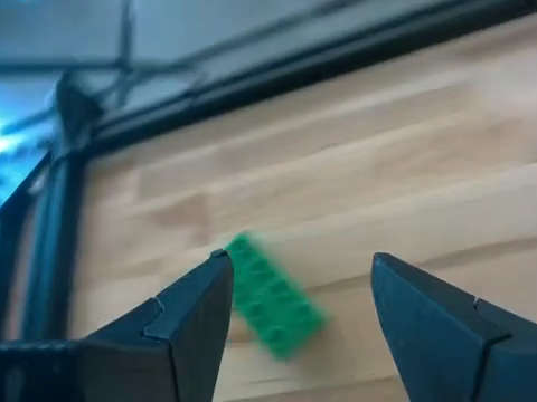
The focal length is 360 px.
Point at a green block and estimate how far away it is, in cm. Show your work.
Position in the image: (283, 317)
Endpoints: (241, 315), (286, 276)
Size in the image = √((286 − 241)² + (315 − 276)²) = 60 px
True size ≈ 2.8 cm
Depth = focal length × true size ÷ size in the image = 360 × 2.8 ÷ 60 = 16.8 cm
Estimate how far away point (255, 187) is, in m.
0.235
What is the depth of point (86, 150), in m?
0.276
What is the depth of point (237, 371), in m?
0.191
